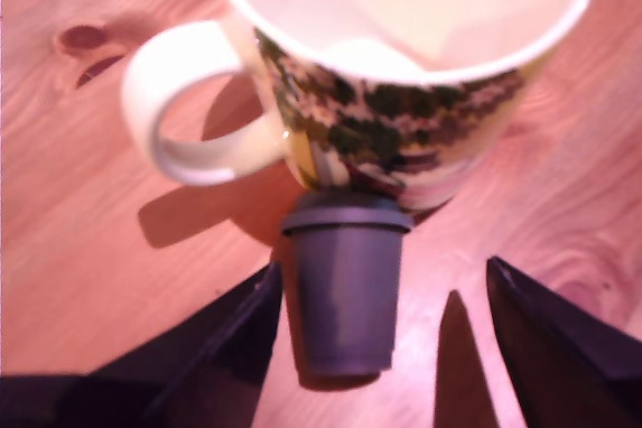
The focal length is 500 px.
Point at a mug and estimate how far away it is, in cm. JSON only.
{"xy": [407, 14], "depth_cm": 17.3}
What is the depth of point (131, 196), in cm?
16.1
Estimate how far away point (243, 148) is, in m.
0.142
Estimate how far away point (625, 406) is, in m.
0.067
